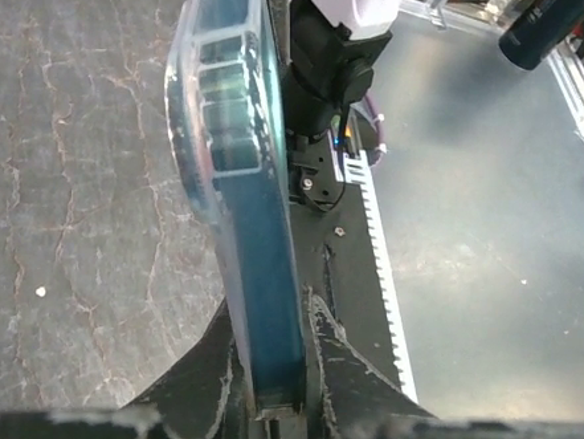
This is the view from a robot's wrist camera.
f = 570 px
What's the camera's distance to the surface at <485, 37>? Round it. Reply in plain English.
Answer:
The surface at <485, 37> is at a depth of 86 cm.
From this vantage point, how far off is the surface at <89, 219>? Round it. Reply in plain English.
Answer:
Measured from the camera, the surface at <89, 219> is 45 cm away.
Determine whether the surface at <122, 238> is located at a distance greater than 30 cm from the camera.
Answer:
yes
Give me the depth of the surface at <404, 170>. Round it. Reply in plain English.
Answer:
The distance between the lens and the surface at <404, 170> is 63 cm.
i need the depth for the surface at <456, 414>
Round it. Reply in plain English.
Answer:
Along the camera's viewing axis, the surface at <456, 414> is 48 cm out.
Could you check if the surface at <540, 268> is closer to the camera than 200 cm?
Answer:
yes
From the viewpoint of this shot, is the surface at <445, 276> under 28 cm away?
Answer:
no
